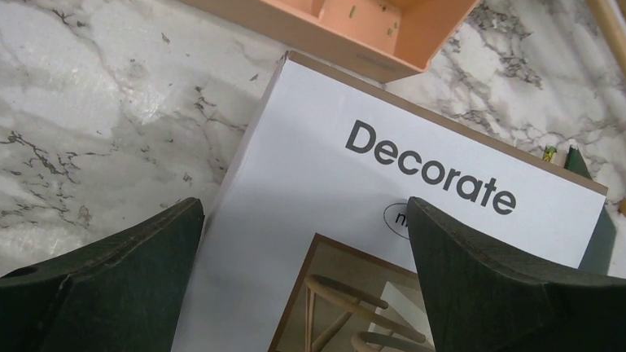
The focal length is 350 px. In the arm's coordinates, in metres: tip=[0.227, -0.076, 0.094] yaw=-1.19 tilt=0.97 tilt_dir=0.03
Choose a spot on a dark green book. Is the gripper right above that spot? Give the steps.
Dark green book: at (575, 162)
Going straight down, the gripper lands at: (303, 205)
Offset right in the picture ≈ 0.369 m
Offset up in the picture ≈ 0.019 m
Picture right, in the arm's axes = (cos(yaw), sin(yaw)) = (cos(-1.19), sin(-1.19)) = (0.372, -0.928)
Picture up, in the arm's axes = (-sin(yaw), cos(yaw)) = (0.928, 0.372)
Move = offset right · picture right + offset up · picture up = 0.369 · (0.372, -0.928) + 0.019 · (0.928, 0.372) = (0.155, -0.335) m
Target = tip + move = (0.227, -0.076) + (0.155, -0.335) = (0.382, -0.411) m
Distance to move = √(0.155² + (-0.335)²) = 0.369 m
Lined up (within 0.02 m)? 0.369 ≥ 0.02, so no
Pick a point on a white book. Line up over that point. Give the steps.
White book: at (347, 150)
Going straight down, the gripper lands at: (303, 205)
Offset right in the picture ≈ 0.011 m
Offset up in the picture ≈ 0.022 m
Picture right, in the arm's axes = (cos(yaw), sin(yaw)) = (cos(-1.19), sin(-1.19)) = (0.372, -0.928)
Picture up, in the arm's axes = (-sin(yaw), cos(yaw)) = (0.928, 0.372)
Move = offset right · picture right + offset up · picture up = 0.011 · (0.372, -0.928) + 0.022 · (0.928, 0.372) = (0.025, -0.002) m
Target = tip + move = (0.227, -0.076) + (0.025, -0.002) = (0.252, -0.078) m
Distance to move = √(0.025² + (-0.002)²) = 0.025 m
Already lined up (within 0.02 m)? 0.025 ≥ 0.02, so no
